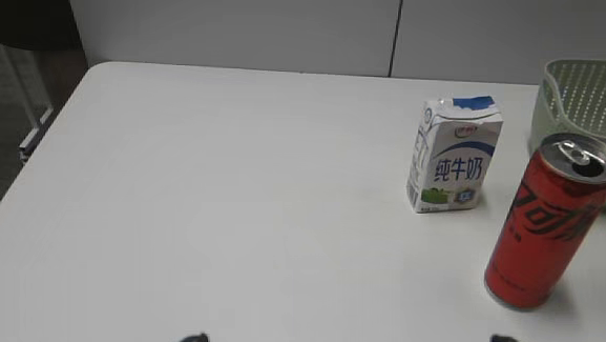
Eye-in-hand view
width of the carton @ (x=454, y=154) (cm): 6.9
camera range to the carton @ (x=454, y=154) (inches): 17.9
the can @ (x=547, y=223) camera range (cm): 36.0
